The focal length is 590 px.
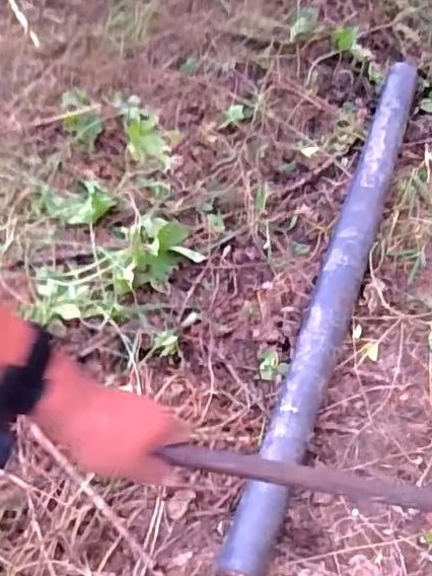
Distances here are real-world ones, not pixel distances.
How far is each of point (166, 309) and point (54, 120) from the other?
570 millimetres

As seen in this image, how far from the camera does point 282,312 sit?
4.081ft

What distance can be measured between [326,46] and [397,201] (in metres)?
0.516

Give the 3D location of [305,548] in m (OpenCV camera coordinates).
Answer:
(0.156, 0.454, 0.973)

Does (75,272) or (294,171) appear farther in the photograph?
(294,171)

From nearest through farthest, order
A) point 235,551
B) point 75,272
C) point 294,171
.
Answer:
point 235,551, point 75,272, point 294,171

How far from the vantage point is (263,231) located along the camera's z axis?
53.35 inches

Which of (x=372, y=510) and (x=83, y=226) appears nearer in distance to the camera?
(x=372, y=510)

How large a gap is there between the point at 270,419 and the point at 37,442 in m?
0.406

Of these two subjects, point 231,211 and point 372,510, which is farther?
point 231,211

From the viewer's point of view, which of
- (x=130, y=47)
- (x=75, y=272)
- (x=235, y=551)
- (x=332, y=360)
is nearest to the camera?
(x=235, y=551)

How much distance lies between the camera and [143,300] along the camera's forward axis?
1.282 metres

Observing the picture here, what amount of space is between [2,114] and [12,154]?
166mm

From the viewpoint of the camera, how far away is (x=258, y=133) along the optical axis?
5.022 ft

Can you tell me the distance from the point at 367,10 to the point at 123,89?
68.1 cm

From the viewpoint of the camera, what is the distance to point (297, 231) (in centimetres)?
138.6

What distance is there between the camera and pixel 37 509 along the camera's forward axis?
103.7 cm

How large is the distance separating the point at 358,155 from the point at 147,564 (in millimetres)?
1026

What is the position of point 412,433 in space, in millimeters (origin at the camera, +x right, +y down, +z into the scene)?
(374, 277, 1058)

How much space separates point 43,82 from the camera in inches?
66.48

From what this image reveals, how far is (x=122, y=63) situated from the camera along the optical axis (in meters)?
1.713

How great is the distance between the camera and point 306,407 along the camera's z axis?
1.050 m

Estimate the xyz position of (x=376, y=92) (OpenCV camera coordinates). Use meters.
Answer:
(0.423, -0.498, 1.551)
